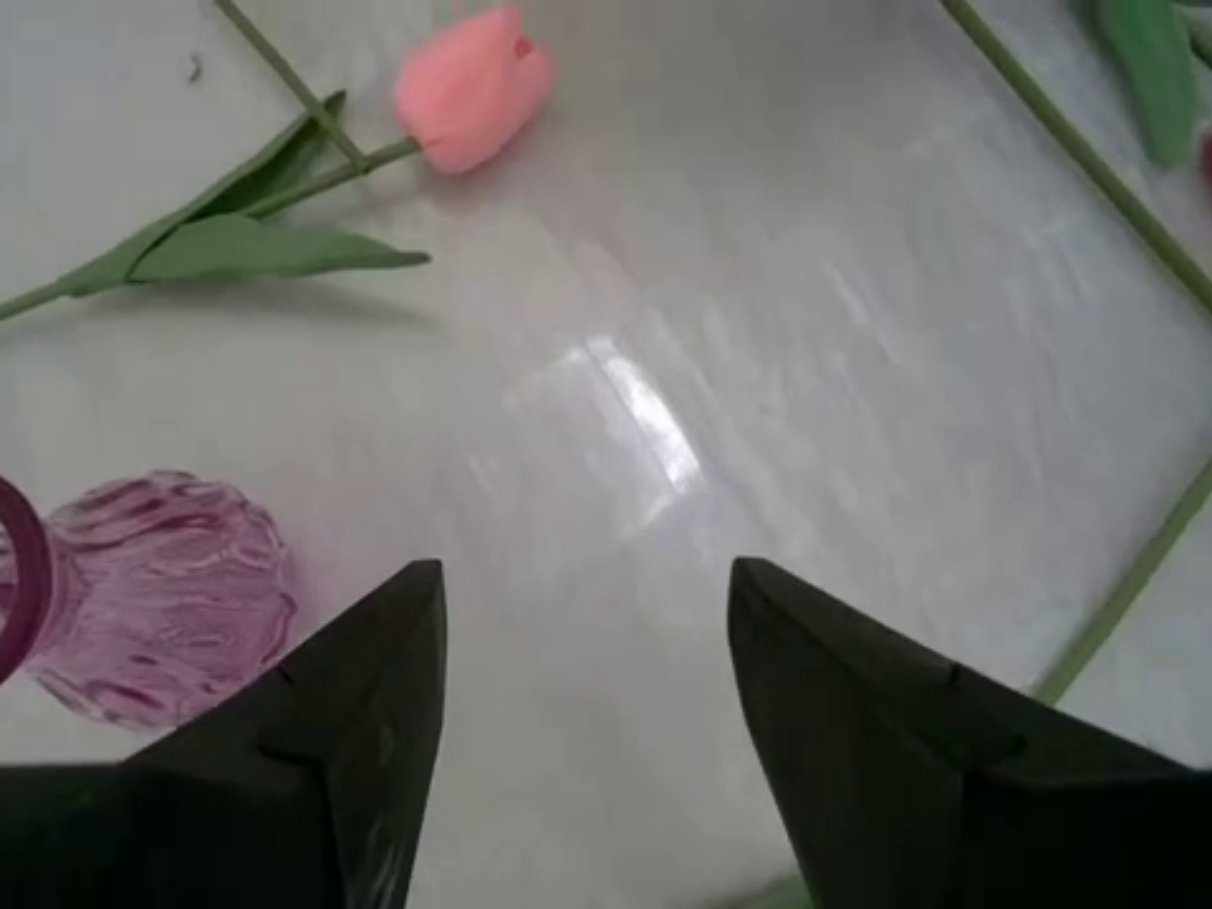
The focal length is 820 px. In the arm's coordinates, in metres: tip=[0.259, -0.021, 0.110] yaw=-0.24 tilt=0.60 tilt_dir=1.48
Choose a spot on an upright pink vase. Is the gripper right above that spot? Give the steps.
Upright pink vase: pixel (23, 587)
Spot straight below the gripper: (596, 626)
Offset right in the image ≈ -0.083 m
Offset up in the image ≈ 0.001 m
Image right, in the arm's axes = (cos(yaw), sin(yaw)) = (cos(-0.24), sin(-0.24)) = (0.971, -0.238)
Image up, in the arm's axes = (-sin(yaw), cos(yaw)) = (0.238, 0.971)
Move = offset right * image right + offset up * image up = -0.083 * (0.971, -0.238) + 0.001 * (0.238, 0.971) = (-0.080, 0.021) m
Goal = tip + move = (0.259, -0.021) + (-0.080, 0.021) = (0.179, 0.000) m
Distance to move = sqrt((-0.080)^2 + 0.021^2) = 0.083 m
Lined up (within 0.02 m)? 0.083 >= 0.02, so no
